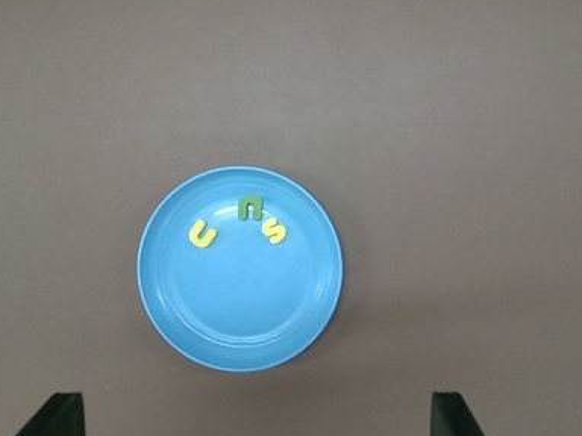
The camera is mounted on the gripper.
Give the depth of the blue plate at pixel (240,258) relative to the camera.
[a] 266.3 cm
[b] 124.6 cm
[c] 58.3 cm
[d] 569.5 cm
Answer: c
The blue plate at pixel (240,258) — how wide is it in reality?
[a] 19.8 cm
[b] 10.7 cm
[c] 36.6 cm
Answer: a
